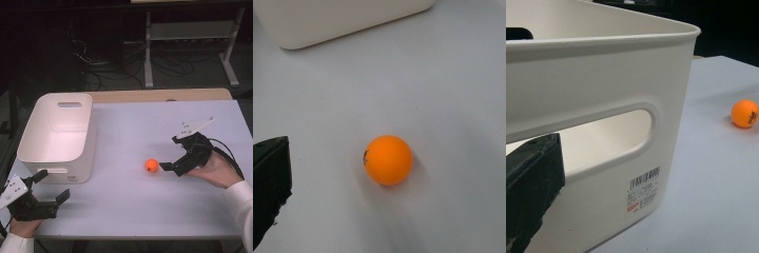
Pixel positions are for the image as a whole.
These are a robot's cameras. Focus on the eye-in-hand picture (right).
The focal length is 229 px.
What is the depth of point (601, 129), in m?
0.284
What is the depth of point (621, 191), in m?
0.155
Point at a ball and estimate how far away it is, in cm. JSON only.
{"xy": [745, 113], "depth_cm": 32.2}
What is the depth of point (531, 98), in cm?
9.0
